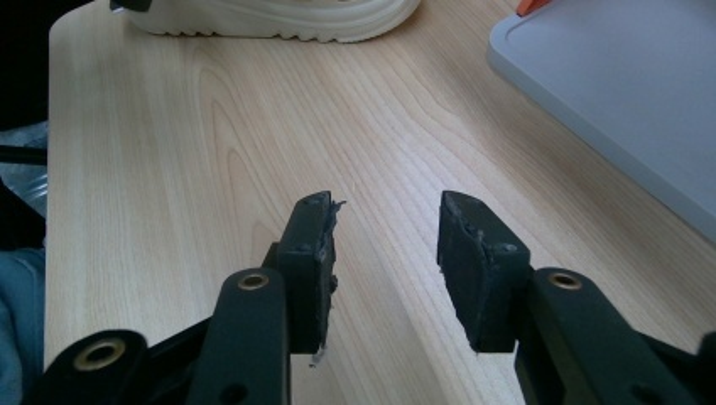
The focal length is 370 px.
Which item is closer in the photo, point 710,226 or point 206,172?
point 710,226

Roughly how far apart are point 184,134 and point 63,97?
0.437 feet

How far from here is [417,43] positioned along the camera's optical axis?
0.251 meters

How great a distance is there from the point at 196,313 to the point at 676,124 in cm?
25.6

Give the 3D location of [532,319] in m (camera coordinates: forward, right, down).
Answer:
(0.070, 0.034, 0.023)

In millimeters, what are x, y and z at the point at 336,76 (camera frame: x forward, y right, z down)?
(248, -14, -85)

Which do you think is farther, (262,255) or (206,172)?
(206,172)

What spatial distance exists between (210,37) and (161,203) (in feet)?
0.500

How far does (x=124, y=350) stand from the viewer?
0.058 metres

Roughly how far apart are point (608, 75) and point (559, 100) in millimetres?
31

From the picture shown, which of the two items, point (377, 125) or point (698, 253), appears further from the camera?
point (377, 125)

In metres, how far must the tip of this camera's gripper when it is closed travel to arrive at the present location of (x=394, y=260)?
0.072

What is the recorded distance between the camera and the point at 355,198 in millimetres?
201

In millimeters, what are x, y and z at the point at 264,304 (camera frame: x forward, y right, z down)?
(66, -17, 18)

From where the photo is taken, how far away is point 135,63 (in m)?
0.297

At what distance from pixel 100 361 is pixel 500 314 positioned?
0.239 feet

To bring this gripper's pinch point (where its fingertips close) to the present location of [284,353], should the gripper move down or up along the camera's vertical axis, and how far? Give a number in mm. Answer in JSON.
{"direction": "down", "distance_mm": 17}

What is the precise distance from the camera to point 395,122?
22.1cm

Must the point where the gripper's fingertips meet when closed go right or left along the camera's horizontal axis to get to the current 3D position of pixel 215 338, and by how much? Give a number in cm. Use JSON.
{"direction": "left", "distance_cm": 3.1}

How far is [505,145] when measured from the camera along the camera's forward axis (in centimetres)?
20.0

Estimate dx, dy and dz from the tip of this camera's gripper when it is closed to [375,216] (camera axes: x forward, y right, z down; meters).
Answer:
(0.081, 0.001, 0.001)

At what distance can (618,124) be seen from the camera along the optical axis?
0.183 meters

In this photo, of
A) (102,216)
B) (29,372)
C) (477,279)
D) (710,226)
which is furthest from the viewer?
(102,216)

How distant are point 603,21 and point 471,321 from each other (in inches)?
8.93

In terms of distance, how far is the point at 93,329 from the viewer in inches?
7.53

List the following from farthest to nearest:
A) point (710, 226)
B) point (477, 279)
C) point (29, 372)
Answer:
point (29, 372), point (710, 226), point (477, 279)

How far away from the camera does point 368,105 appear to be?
231 mm
